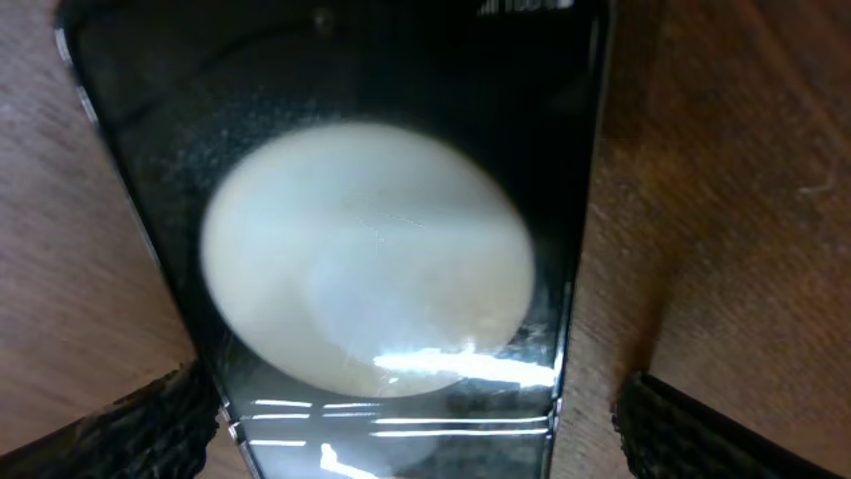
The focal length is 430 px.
Is the phone seen at (x=208, y=75) less than 3.7 cm from the gripper's fingertips? Yes or no?
Answer: No.
